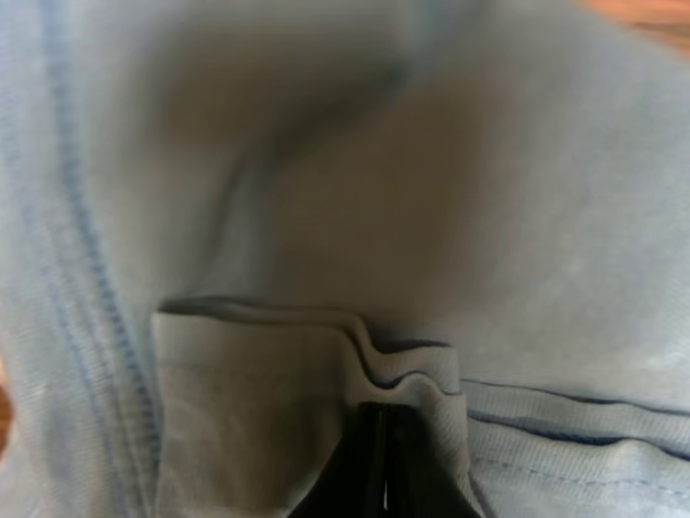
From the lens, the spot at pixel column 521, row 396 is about 91 millimetres away.
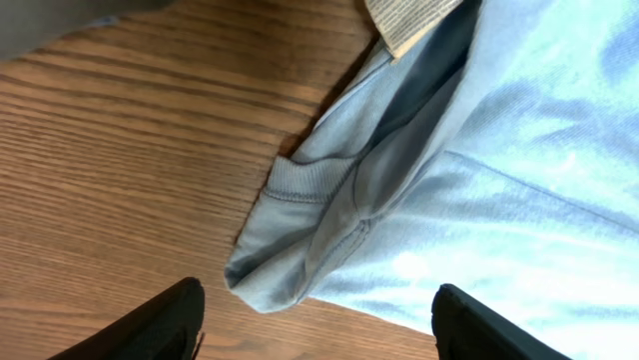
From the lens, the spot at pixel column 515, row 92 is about 120 millimetres away.
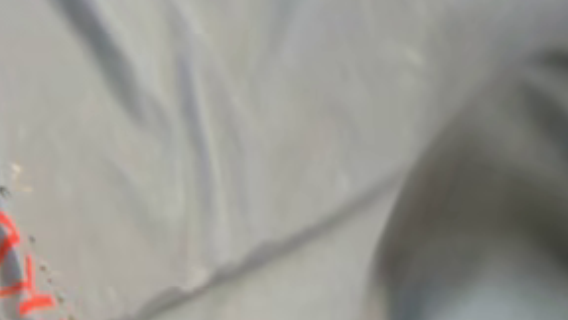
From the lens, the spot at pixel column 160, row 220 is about 282 millimetres away.
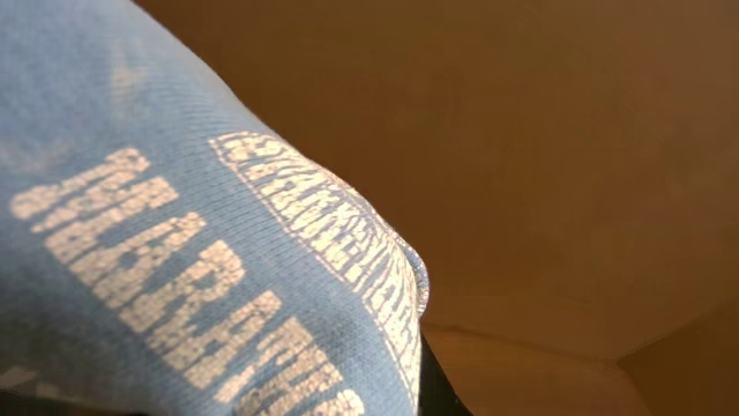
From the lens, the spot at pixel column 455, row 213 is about 442 millimetres away.
